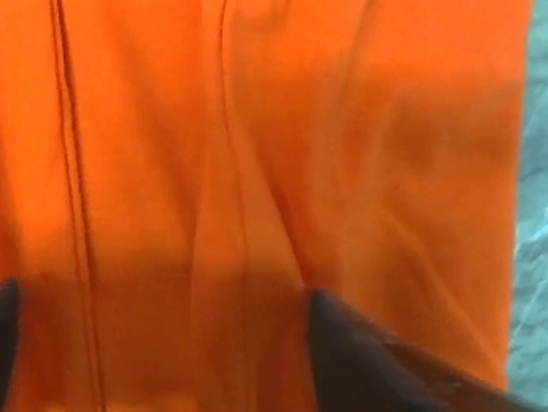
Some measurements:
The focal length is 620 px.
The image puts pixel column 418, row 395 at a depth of 8.7 centimeters.
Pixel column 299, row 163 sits 16.1 centimeters from the camera.
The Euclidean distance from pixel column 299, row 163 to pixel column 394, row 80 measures 3.3 centimeters.
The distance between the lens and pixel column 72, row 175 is 15.1 centimeters.
